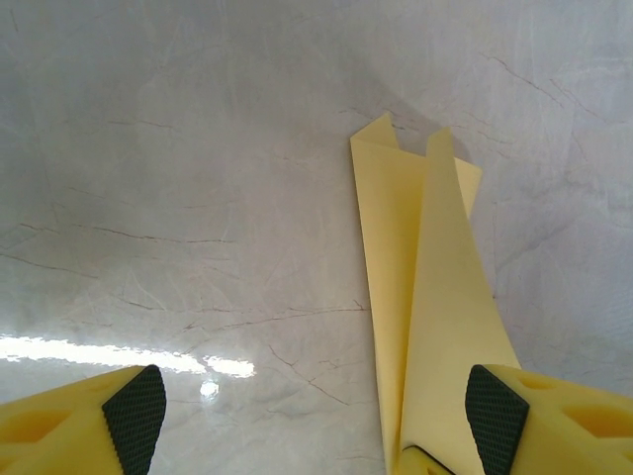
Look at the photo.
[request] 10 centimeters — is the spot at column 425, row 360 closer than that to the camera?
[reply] no
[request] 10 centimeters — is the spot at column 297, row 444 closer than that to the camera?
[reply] no
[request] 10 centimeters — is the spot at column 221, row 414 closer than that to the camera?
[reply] no
